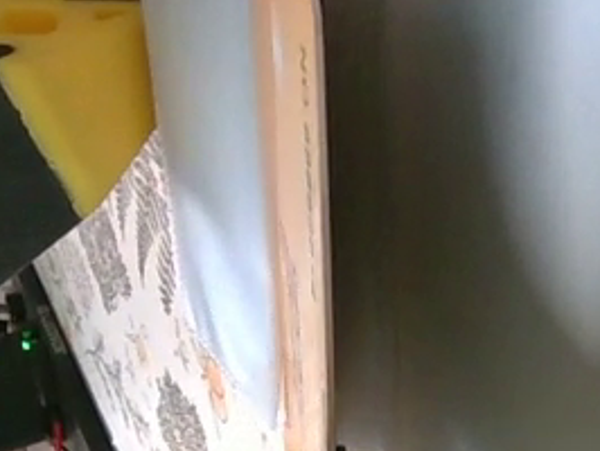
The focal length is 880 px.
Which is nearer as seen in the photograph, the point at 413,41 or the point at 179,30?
the point at 413,41

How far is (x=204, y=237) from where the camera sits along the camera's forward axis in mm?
165

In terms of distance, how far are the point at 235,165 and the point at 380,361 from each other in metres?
0.041

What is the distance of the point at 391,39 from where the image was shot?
0.105m

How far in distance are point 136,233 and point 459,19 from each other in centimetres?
18.4

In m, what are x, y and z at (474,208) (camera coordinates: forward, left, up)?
(0.098, -0.020, 0.002)

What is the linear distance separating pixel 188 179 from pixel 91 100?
0.022m

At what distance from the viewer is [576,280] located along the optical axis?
85mm

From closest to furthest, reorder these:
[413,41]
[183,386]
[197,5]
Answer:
[413,41], [197,5], [183,386]

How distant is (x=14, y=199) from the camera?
0.157m

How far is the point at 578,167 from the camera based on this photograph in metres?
0.081

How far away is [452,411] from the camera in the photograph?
11.4cm

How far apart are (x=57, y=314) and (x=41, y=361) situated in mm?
26

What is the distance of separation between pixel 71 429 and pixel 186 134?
0.336 m

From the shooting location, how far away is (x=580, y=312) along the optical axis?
8.5 centimetres

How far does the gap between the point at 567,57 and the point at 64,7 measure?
0.109 m

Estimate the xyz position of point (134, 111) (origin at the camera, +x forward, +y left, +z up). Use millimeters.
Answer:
(164, 31, 21)

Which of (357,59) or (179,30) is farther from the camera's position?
(179,30)

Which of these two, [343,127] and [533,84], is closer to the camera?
[533,84]

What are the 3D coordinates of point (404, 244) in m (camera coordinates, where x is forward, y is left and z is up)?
(0.115, -0.014, -0.002)

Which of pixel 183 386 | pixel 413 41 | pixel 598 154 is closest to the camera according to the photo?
pixel 598 154

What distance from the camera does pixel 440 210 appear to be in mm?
105

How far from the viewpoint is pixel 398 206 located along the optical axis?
0.114 metres
